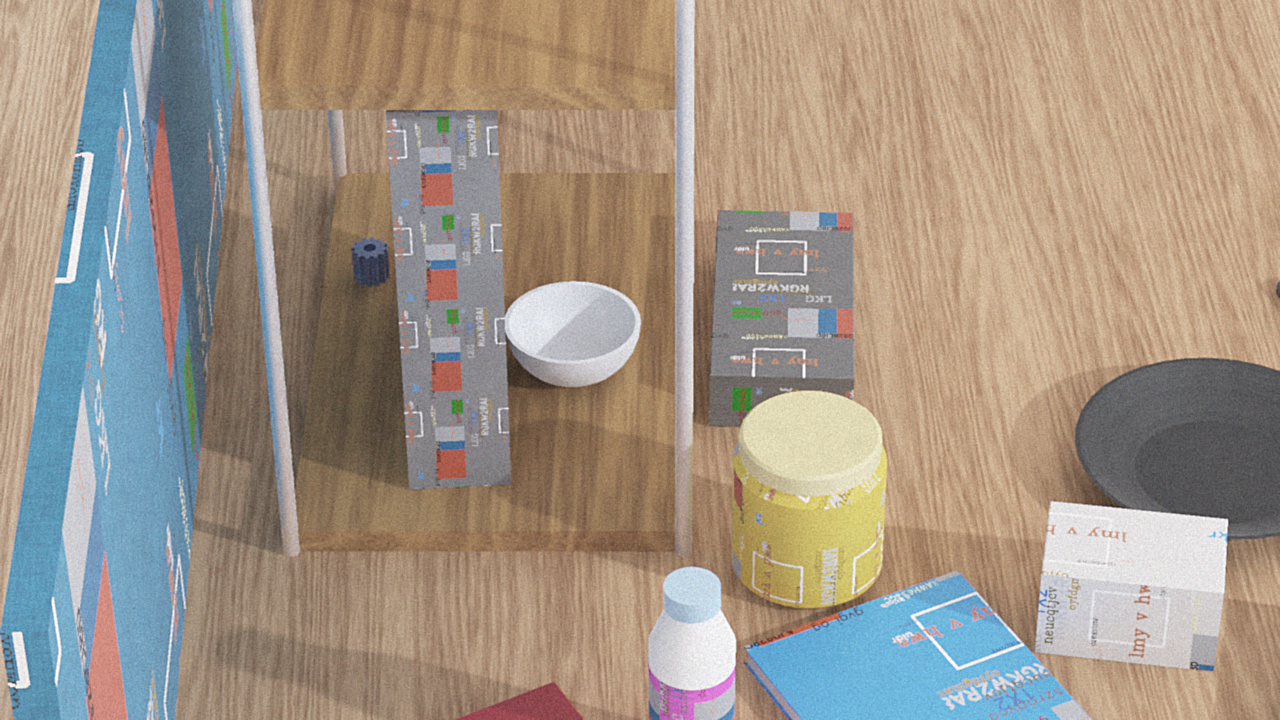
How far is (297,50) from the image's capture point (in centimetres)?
184.1

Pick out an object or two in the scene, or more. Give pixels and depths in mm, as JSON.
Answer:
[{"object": "bottle", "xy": [691, 651], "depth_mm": 1794}, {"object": "gear", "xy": [370, 262], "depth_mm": 2183}]

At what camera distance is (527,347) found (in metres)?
2.12

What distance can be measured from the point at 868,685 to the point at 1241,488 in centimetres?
29.4

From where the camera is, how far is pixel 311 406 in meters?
2.10

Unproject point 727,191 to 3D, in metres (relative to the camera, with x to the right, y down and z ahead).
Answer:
(0.059, -0.113, 2.303)

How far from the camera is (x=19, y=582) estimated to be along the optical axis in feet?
4.77

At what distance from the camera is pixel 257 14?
2485 mm

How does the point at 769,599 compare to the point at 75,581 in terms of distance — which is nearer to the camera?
the point at 75,581

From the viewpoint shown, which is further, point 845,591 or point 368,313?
point 368,313

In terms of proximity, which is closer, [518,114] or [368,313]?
[368,313]

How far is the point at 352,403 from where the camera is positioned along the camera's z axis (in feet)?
6.88

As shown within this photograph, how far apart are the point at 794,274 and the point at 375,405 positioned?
0.28m

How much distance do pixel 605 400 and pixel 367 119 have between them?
376mm

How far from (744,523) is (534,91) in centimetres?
29.5

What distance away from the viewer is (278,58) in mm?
1835

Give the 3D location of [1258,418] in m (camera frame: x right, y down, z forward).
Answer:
(0.378, 0.036, 2.094)

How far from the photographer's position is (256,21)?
247.7 cm
